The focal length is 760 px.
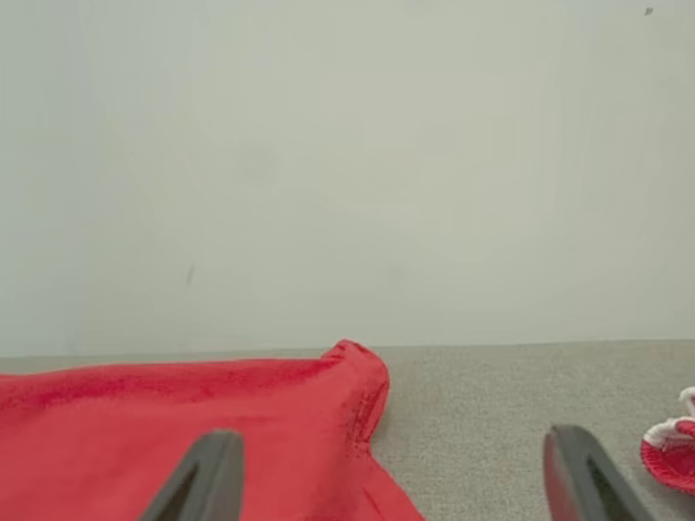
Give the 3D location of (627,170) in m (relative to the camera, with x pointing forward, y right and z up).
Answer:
(0.643, 0.236, 0.076)

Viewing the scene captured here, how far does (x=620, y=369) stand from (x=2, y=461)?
342 millimetres

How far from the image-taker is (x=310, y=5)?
635 mm

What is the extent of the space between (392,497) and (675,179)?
0.448 meters

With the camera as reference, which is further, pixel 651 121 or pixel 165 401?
pixel 651 121

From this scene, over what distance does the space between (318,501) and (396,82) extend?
43.0 cm

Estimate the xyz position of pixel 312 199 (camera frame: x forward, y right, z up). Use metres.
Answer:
(0.670, -0.028, 0.049)

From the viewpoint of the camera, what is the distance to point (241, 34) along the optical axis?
0.644 meters

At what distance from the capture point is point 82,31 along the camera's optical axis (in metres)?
0.653

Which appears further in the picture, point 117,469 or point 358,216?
point 358,216

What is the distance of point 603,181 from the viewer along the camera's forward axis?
64.6 cm

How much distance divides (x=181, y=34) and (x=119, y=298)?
22.7cm

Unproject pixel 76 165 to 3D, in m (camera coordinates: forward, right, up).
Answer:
(0.679, -0.223, 0.074)

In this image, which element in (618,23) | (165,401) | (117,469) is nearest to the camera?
(117,469)

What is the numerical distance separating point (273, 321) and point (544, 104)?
29.7 centimetres

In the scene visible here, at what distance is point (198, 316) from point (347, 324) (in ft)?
0.445

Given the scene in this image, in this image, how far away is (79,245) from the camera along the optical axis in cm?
69.6

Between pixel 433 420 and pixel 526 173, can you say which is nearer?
pixel 433 420

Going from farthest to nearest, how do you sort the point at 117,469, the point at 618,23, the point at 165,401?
the point at 618,23 → the point at 165,401 → the point at 117,469

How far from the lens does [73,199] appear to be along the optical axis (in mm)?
687

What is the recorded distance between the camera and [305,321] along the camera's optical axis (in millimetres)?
698

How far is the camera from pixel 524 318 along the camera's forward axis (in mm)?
681

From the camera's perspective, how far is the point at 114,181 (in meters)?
0.680
